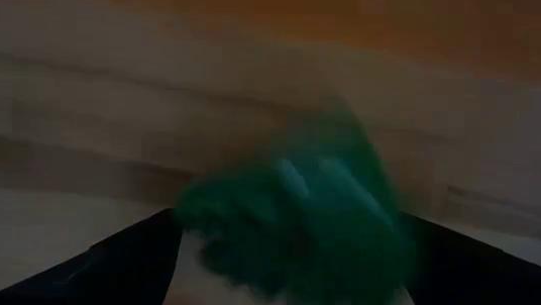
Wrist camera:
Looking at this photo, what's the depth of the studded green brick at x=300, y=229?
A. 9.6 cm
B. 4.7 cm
A
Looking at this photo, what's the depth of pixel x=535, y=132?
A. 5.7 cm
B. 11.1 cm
B
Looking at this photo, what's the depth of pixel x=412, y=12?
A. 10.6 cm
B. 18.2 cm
A
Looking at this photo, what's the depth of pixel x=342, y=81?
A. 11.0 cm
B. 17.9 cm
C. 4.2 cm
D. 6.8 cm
A
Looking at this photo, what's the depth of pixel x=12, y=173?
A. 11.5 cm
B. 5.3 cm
A
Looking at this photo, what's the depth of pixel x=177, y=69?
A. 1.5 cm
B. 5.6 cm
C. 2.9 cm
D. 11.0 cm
D
